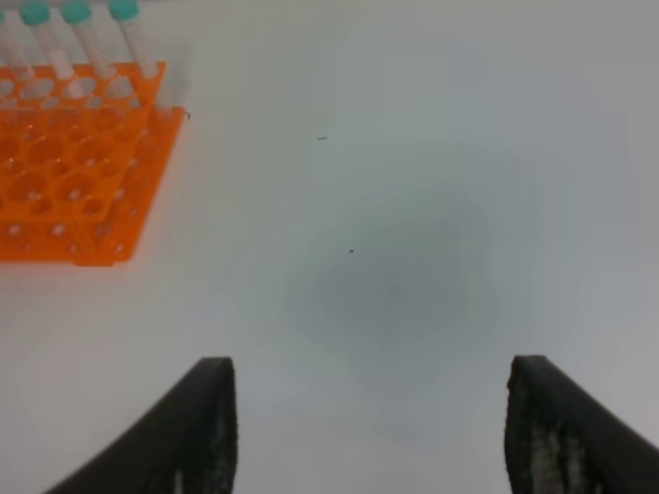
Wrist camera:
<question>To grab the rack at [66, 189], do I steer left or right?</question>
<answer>left</answer>
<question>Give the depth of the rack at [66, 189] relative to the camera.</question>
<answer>45.8 centimeters</answer>
